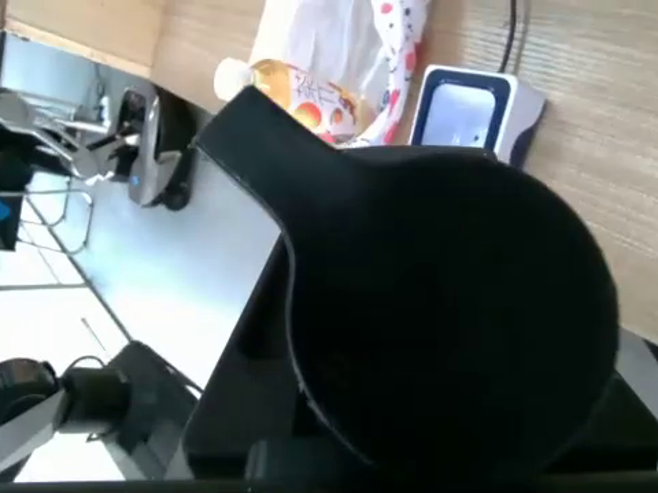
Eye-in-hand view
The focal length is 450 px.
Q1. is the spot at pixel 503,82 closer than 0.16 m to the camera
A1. no

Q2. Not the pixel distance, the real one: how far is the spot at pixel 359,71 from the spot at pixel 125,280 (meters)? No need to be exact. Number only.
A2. 2.4

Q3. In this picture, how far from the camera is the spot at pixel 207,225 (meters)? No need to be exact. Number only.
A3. 2.1

